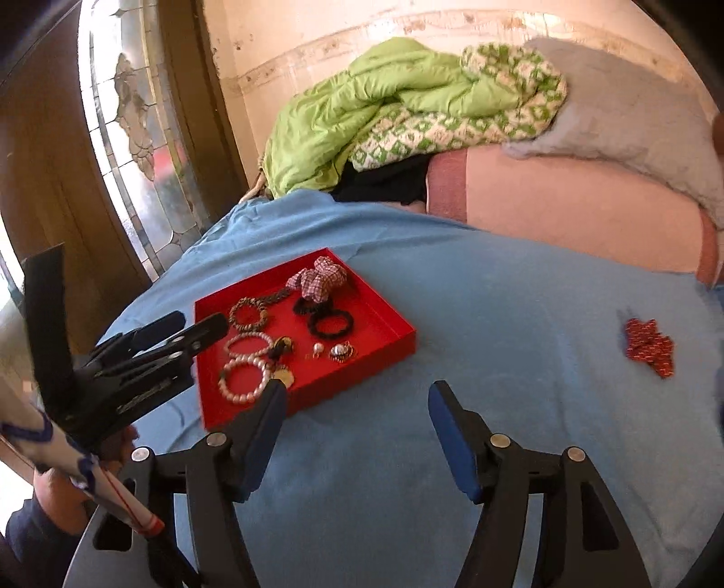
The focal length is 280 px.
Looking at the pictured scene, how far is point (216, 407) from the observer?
266 mm

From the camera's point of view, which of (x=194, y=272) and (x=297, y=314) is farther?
(x=194, y=272)

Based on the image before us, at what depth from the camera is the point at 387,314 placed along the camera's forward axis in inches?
12.95

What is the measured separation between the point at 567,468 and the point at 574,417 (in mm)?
214

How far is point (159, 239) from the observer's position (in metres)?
0.829

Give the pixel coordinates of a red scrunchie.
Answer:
(650, 346)

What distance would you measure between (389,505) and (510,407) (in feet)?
0.473

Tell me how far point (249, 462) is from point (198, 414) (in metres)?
0.259

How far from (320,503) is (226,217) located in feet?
2.558

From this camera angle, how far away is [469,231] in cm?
51.8

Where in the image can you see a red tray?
(398, 337)

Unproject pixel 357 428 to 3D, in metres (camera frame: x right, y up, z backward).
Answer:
(0.001, -0.108, -0.242)

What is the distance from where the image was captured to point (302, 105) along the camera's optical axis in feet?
2.016

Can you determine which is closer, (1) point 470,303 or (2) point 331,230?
(1) point 470,303

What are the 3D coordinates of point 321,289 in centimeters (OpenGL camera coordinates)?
(-4.5, 2.8, -35.9)

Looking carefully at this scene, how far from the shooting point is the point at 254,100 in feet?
2.886

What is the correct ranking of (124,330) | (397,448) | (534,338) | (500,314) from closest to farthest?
(397,448)
(534,338)
(500,314)
(124,330)

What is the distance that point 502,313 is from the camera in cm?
32.4

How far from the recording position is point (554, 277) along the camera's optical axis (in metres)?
0.362
